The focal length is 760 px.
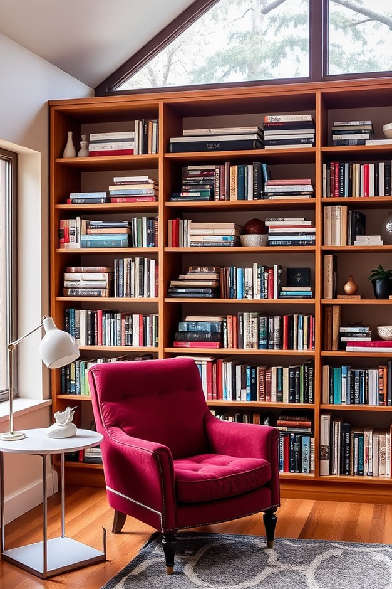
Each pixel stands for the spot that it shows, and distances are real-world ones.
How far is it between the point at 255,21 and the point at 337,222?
4.72 feet

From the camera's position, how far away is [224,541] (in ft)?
12.1

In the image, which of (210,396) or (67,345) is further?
(210,396)

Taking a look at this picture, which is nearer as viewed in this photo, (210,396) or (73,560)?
(73,560)

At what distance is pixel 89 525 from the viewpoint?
3.98 meters

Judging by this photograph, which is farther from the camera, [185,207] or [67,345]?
[185,207]

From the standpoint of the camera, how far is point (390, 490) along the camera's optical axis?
14.5 feet

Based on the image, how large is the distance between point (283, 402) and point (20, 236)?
190 cm

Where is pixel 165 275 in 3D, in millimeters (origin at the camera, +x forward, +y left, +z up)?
(4712, 191, 118)

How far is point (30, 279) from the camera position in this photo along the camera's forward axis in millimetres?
4697

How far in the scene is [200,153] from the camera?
15.2 ft

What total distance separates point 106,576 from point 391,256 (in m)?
2.58

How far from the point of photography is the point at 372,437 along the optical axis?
4.43 meters

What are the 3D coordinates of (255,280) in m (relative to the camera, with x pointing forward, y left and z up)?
(4.63, -0.36, 0.09)

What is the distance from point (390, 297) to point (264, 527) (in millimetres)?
1513

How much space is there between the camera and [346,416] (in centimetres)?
480

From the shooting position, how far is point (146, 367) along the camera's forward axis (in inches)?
156

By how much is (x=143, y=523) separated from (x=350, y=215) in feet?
6.92

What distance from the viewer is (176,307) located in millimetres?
4909

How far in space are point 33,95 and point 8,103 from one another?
1.09 feet

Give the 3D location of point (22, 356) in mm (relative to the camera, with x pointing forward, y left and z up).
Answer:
(4675, 1066, -382)
